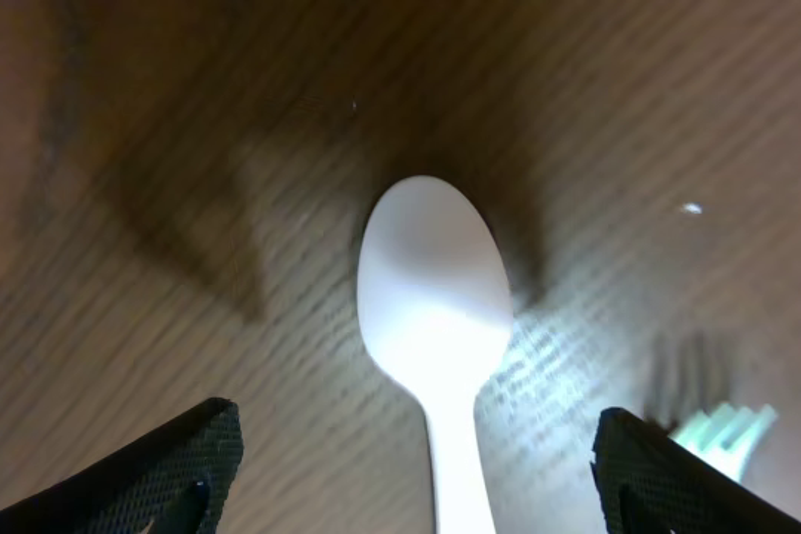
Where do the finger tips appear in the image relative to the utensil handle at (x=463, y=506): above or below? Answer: above
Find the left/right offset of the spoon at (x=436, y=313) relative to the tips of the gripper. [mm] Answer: 5 millimeters to the right
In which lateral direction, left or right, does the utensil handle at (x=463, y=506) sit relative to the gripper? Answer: right
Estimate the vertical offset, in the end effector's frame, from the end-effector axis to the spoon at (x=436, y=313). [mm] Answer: 17 millimeters up
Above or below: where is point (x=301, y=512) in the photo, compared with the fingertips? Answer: below
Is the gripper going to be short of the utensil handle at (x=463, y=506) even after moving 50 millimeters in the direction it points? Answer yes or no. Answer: no
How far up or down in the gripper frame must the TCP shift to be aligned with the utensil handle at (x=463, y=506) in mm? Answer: 49 millimeters down
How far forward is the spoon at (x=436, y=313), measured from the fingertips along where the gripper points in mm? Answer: approx. 22 millimeters
